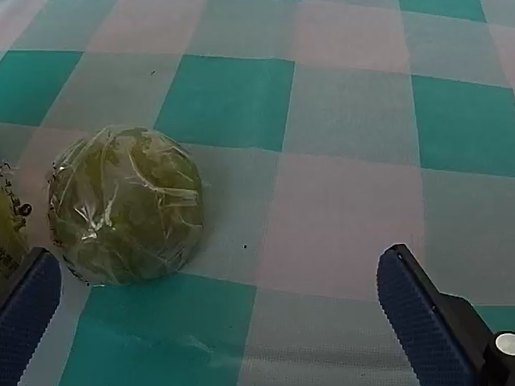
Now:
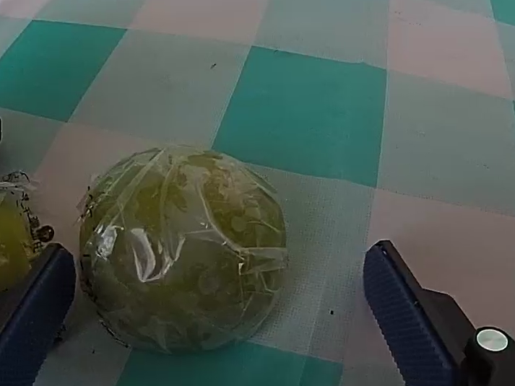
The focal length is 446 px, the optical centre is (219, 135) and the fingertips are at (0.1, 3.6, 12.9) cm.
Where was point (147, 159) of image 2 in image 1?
[93, 136]
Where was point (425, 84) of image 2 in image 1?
[330, 70]
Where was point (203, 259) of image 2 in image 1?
[131, 198]
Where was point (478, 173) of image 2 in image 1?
[375, 134]
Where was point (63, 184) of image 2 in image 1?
[37, 171]
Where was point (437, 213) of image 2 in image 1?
[336, 167]
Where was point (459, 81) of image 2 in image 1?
[361, 64]
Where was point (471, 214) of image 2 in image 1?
[368, 166]
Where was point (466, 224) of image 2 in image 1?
[363, 174]
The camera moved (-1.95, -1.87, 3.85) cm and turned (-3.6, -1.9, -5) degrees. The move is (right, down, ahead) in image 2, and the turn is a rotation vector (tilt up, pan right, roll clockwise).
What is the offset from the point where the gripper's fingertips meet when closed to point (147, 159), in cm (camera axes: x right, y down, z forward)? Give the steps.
Match in image 1: (93, 136)
Lens distortion: small
Corrected for the turn = (93, 136) rotated by (3.6, 1.9, 5) degrees = (110, 98)
Parallax in y = 98 − 159 = -61 px
Pixels from centre = 98 − 135 = -37 px
Depth = (focal length × move down − pixels from centre × move ahead) ÷ parallax = (446 × (-1.87) − (-37) × 3.85) ÷ (-61) = (-834.02 − (-142.45)) ÷ (-61) = -691.57 ÷ (-61) = 11.3 cm
Right of the camera = (x − centre x) × depth ÷ focal length = (147 − 219) × 11.3 ÷ 446 = -1.8 cm
Down from the camera = (y − centre y) × depth ÷ focal length = (159 − 135) × 11.3 ÷ 446 = 0.6 cm
Offset = (right, down, depth) − fingertips = (-1.8, 0.6, 11.3) − (0.1, 3.6, 12.9) = (-1.9, -3.0, -1.6) cm
Between the fingers? no
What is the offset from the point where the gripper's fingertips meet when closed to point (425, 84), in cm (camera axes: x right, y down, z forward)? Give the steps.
Match in image 1: (330, 70)
Lens distortion: too large to triangulate
Depth by eye ≈ 16.1 cm
Right of the camera ≈ 8.0 cm
Down from the camera ≈ -2.0 cm
Offset = (right, down, depth) − fingertips = (8.0, -2.0, 16.1) − (0.1, 3.6, 12.9) = (7.9, -5.6, 3.2) cm
Between the fingers? no
